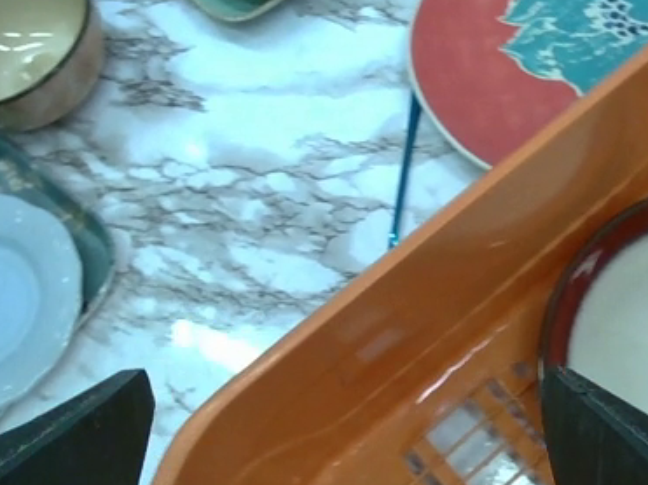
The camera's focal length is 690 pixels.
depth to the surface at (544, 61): 45.2 centimeters.
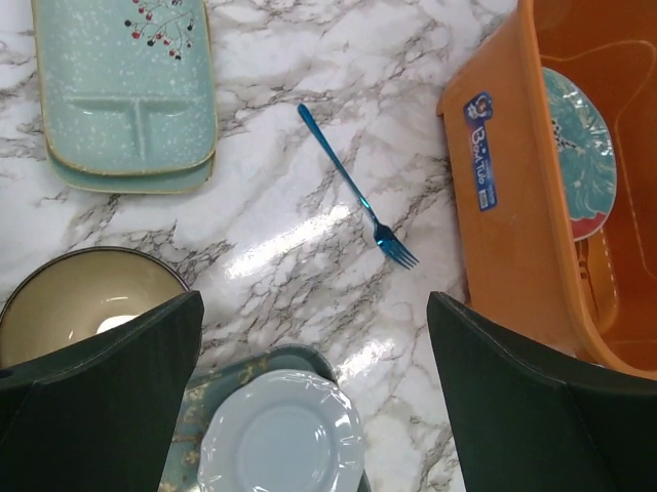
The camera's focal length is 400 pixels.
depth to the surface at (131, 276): 31.1 centimeters.
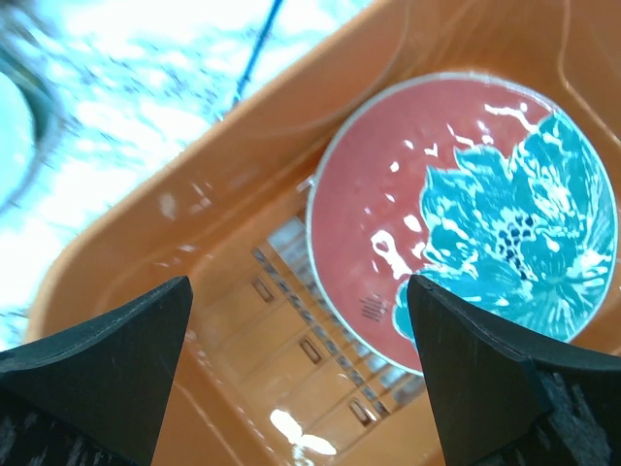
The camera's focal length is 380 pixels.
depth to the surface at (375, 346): 26.0 centimeters.
